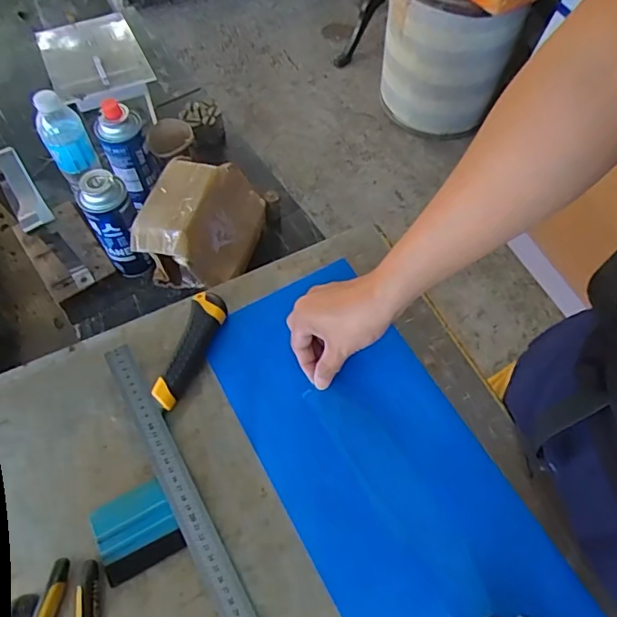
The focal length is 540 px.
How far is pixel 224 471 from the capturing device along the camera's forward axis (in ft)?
1.731

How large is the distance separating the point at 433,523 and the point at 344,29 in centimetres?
196.5

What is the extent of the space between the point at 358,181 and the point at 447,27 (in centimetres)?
47.4

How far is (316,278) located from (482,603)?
1.213ft

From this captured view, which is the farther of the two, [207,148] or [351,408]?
[207,148]

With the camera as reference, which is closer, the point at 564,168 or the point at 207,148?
the point at 564,168

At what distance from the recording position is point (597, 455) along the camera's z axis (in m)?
0.406

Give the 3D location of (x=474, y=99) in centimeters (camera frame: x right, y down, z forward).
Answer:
(48.6, -61.0, 156.5)

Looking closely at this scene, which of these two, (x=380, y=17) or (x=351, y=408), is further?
(x=380, y=17)

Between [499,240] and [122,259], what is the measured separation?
56.5 centimetres

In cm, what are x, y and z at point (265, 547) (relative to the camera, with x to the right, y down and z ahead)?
(-4.0, 22.1, 49.6)

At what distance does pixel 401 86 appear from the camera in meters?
1.622

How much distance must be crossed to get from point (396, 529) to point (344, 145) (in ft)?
4.700

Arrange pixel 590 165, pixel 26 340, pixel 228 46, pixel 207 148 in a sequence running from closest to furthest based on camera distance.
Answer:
pixel 590 165 < pixel 207 148 < pixel 26 340 < pixel 228 46

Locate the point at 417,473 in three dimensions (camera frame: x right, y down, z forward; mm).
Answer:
(108, 163, 530)

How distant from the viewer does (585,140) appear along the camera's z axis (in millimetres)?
366

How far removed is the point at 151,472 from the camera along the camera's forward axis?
20.94 inches

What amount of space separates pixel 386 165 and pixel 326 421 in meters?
1.291

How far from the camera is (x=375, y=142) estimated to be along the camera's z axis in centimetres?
175.9

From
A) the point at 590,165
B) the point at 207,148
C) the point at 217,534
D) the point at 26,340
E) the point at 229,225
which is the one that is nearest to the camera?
the point at 590,165

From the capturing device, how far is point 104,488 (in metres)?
0.526

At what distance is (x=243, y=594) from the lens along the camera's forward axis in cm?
47.4

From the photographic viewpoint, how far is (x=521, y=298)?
1464mm
